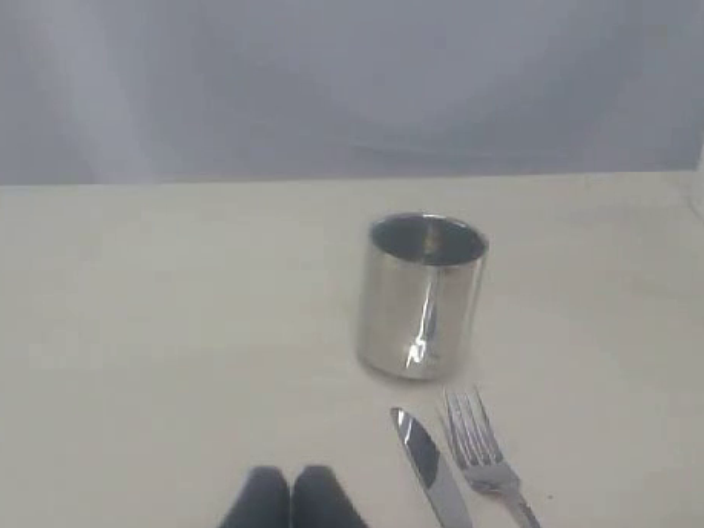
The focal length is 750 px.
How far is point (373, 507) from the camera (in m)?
0.36
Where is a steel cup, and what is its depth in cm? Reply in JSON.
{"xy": [422, 297], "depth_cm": 41.2}
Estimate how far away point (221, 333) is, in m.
0.48
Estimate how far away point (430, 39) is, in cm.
76.9
